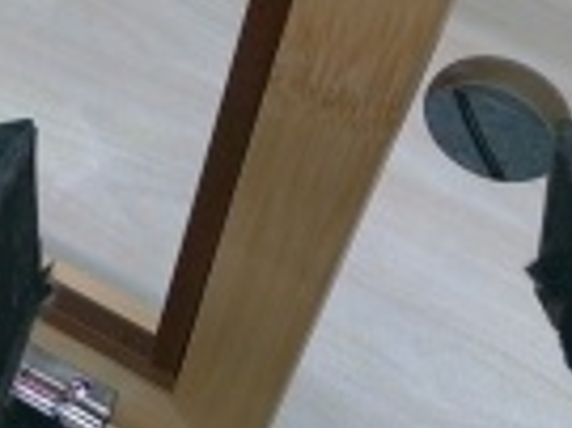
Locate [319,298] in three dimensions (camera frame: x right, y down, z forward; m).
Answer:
(0.005, 0.013, 0.143)

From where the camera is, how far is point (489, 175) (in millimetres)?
306

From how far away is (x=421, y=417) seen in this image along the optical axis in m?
0.264

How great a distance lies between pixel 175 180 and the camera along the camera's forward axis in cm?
16.0

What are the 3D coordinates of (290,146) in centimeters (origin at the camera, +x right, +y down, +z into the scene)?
(0.0, -1.0, 12.7)

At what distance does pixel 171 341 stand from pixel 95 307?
19 millimetres

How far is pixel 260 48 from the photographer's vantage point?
0.394 ft

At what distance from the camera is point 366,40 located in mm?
113

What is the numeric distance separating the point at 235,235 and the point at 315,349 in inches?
5.29

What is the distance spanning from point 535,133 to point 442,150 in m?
0.036

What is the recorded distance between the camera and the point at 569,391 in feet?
0.892

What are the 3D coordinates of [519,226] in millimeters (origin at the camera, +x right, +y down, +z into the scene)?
(72, 3, 295)

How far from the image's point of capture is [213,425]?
0.554 ft

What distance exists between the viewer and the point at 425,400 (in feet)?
0.873

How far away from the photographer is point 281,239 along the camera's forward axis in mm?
138
